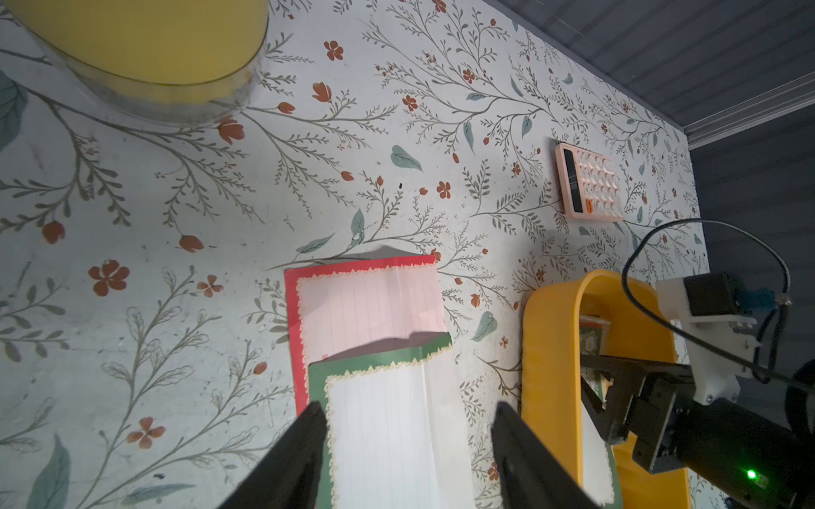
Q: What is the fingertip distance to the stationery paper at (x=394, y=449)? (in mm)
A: 134 mm
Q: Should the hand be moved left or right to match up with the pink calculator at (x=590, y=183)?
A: Right
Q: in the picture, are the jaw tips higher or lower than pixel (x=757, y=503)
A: Higher
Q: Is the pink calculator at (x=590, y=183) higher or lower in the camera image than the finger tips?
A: Higher
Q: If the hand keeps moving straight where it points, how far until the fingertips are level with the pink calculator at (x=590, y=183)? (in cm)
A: 29.3 cm
